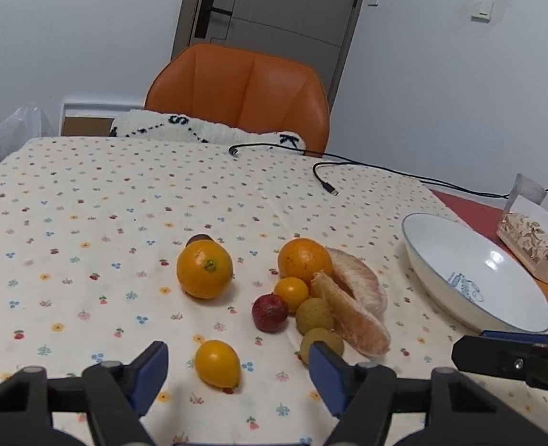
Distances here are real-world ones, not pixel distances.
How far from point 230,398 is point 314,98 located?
0.84 meters

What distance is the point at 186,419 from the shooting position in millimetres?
156

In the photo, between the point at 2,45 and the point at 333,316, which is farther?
the point at 2,45

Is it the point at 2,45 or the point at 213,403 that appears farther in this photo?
the point at 2,45

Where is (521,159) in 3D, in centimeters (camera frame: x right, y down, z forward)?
(76.5, -21.6, 89.1)

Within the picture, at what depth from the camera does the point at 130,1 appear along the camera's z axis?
1.30 metres

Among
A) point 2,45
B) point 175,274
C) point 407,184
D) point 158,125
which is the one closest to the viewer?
point 175,274

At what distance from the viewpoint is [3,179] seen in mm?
306

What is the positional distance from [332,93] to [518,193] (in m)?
1.45

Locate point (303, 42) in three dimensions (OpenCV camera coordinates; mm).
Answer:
(171, -941, 1675)

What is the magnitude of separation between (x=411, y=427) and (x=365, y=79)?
5.616 ft

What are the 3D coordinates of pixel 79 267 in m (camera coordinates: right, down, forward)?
(-0.141, 0.030, 0.230)

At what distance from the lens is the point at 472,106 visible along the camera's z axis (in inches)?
41.94

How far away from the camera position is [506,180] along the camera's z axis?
0.94 metres

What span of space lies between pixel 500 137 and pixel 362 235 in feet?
2.96

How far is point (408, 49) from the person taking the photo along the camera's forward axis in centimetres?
134.4

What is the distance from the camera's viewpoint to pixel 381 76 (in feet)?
4.99

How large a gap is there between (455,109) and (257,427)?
129.9cm

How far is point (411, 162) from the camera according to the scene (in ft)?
4.43

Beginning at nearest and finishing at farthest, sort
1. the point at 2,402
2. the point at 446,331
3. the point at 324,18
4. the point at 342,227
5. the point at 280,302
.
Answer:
the point at 2,402 → the point at 280,302 → the point at 446,331 → the point at 342,227 → the point at 324,18

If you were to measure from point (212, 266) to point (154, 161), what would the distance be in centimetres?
26.2

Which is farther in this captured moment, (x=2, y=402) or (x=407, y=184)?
(x=407, y=184)

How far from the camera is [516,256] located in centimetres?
52.9
